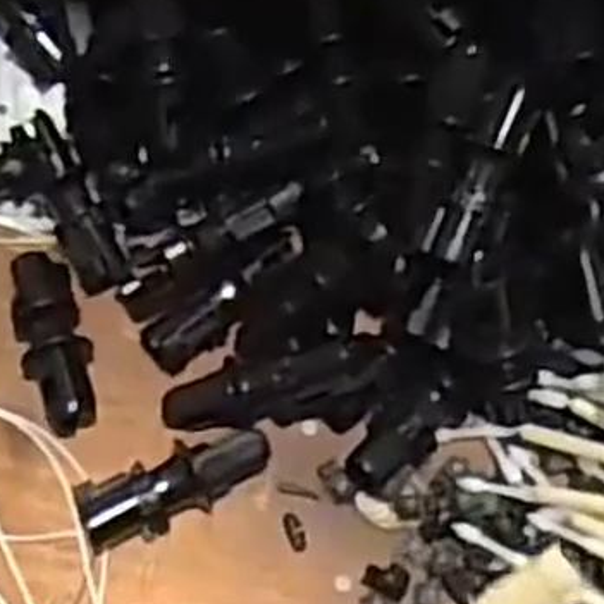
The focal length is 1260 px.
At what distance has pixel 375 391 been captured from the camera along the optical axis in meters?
0.431

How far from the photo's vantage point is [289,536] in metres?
0.428

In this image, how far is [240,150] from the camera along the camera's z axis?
1.431ft

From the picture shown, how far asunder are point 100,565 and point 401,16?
0.211 meters

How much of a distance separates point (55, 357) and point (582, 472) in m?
0.185

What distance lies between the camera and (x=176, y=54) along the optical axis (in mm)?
441

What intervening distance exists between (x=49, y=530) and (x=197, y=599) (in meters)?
0.056

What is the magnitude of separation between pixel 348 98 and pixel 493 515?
0.157 m

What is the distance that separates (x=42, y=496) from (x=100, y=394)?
0.042m

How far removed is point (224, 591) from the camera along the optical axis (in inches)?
16.49

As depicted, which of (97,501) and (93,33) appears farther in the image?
(93,33)

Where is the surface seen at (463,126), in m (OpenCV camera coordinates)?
(0.054, -0.059, 0.429)

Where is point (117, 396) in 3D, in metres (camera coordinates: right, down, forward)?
(-0.066, 0.034, 0.446)

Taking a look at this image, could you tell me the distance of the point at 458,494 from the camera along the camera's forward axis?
0.434 m

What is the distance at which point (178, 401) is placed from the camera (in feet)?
1.418

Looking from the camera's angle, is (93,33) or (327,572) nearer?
(327,572)

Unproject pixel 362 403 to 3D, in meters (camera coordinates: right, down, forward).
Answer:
(0.020, 0.035, 0.430)

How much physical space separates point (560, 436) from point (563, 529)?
34 mm

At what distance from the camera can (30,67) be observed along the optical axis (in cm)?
49.4

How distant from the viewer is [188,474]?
16.15 inches
